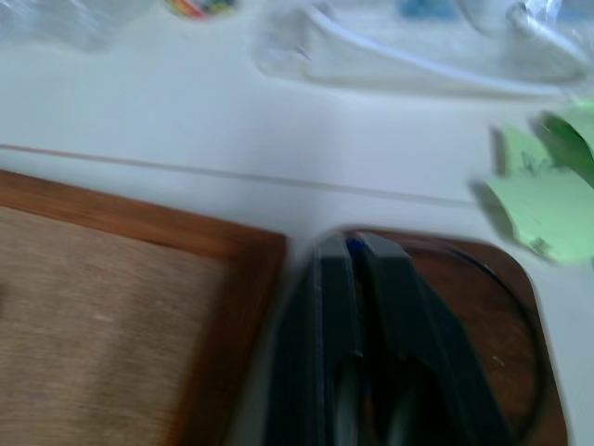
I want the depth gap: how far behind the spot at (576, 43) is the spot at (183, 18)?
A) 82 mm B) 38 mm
A
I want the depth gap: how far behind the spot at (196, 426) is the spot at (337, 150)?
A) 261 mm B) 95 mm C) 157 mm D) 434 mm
B
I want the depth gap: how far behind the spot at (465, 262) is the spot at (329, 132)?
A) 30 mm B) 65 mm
B
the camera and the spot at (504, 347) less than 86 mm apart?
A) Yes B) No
B
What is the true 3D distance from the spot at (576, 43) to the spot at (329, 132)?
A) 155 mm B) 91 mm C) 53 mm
A
